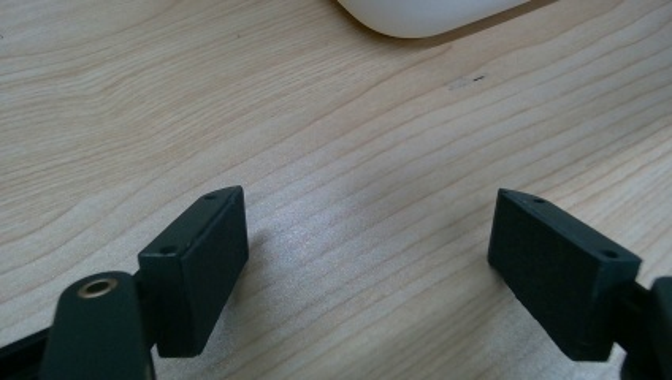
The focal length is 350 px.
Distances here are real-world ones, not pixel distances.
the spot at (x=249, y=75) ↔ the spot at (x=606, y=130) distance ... 141 millimeters
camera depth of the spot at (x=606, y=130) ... 130 millimeters
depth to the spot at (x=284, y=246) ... 107 millimeters
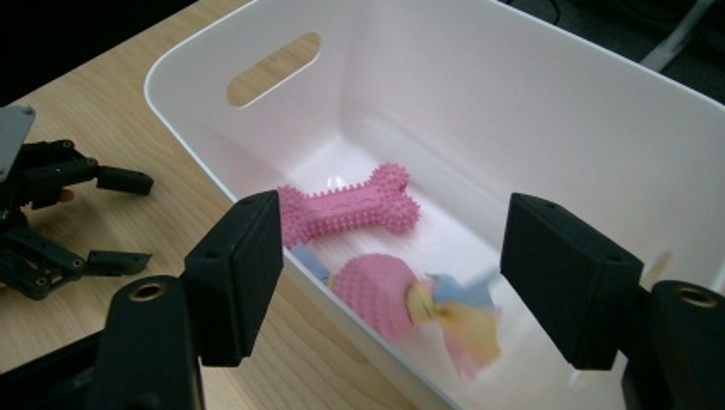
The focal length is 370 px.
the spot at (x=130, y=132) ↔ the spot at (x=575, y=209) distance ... 408 millimeters
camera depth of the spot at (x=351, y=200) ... 282 millimeters
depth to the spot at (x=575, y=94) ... 210 millimeters
